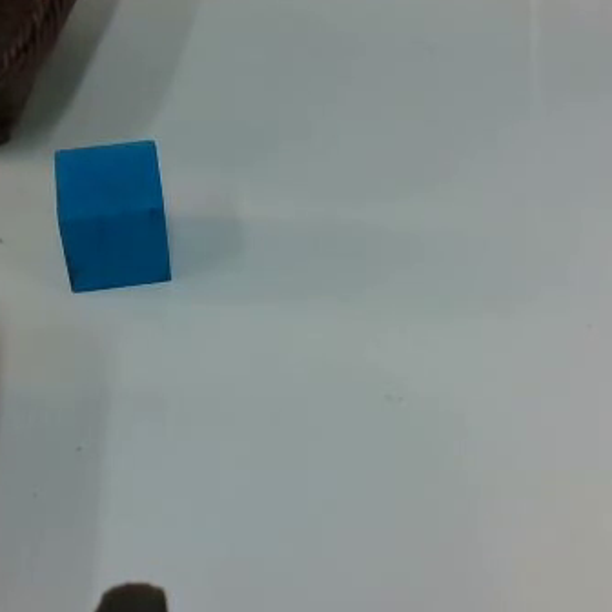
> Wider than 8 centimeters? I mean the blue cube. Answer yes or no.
No
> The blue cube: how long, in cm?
About 6.8 centimeters
